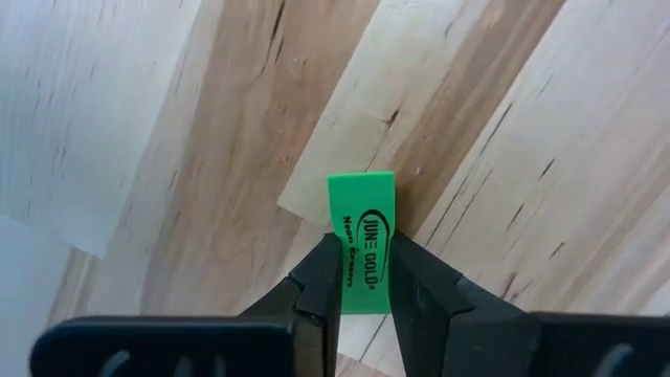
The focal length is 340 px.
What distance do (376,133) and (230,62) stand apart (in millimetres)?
46

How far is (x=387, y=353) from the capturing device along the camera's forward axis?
0.391 feet

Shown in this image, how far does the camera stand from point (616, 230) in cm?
10.5

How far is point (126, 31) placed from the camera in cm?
9.5

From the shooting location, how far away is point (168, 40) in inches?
3.75

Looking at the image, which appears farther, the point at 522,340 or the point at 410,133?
the point at 410,133

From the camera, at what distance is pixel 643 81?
0.093 metres

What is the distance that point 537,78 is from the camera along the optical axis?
0.094 metres

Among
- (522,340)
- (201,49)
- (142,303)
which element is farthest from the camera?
(142,303)

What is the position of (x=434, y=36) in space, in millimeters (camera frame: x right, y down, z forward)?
(27, -43, 92)

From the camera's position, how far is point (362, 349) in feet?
0.391

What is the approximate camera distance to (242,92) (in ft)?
0.322

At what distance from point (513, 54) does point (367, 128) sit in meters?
0.045

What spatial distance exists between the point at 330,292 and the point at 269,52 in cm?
6.8

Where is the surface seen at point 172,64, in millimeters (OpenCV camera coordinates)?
(-48, -37, 97)

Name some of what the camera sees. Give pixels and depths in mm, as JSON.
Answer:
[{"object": "flat green eraser", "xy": [364, 240], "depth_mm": 102}]

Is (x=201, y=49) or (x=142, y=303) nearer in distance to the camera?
(x=201, y=49)

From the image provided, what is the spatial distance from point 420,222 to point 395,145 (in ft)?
0.085
